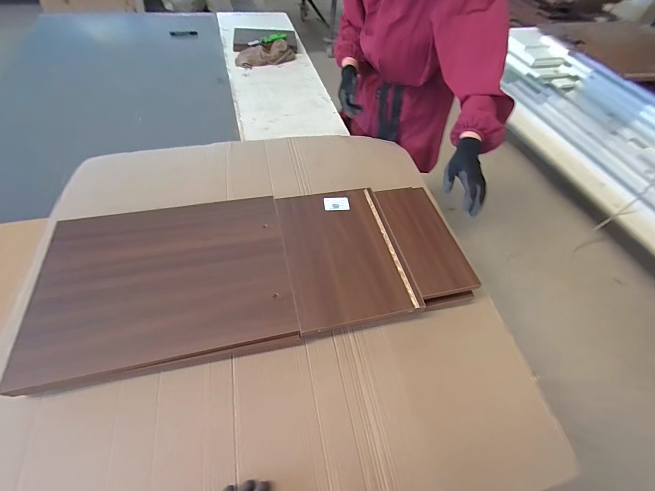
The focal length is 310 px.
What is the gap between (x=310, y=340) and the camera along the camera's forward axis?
591 mm

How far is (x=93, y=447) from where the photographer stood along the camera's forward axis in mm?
483

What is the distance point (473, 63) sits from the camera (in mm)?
748

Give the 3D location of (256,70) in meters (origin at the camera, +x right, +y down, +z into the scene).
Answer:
(-0.331, -0.814, 1.423)

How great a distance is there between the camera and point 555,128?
2057 mm

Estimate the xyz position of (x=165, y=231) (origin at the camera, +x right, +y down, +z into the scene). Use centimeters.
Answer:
(-35.1, -3.0, 66.0)

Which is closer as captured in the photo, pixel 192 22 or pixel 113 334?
pixel 113 334

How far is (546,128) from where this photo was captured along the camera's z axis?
2.11 m

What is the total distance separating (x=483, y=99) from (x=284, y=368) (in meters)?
0.74

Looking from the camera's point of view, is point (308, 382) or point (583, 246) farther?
point (583, 246)

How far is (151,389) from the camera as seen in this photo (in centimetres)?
52.6

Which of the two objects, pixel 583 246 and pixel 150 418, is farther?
pixel 583 246

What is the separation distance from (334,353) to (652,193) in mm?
1952

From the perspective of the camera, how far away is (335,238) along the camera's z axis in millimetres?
679

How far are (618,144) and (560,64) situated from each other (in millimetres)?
652

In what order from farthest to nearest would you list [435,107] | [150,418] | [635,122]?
[635,122]
[435,107]
[150,418]

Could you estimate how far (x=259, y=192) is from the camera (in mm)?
813

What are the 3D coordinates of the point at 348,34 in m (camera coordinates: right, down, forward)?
(0.069, -0.693, 1.003)

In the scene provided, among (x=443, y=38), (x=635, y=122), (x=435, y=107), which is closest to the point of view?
(x=443, y=38)

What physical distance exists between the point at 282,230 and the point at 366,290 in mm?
235

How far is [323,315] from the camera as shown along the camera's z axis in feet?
1.89

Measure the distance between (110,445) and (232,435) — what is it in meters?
0.19

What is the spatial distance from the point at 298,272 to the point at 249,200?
0.790 feet
